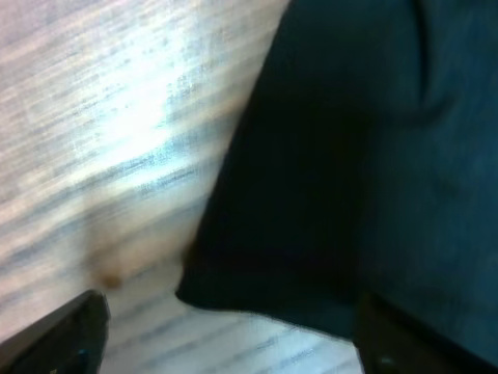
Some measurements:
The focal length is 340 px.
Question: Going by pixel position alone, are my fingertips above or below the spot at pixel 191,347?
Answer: above

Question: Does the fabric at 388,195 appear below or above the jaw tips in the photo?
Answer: above

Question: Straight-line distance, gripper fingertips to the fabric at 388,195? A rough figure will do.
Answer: 6 cm

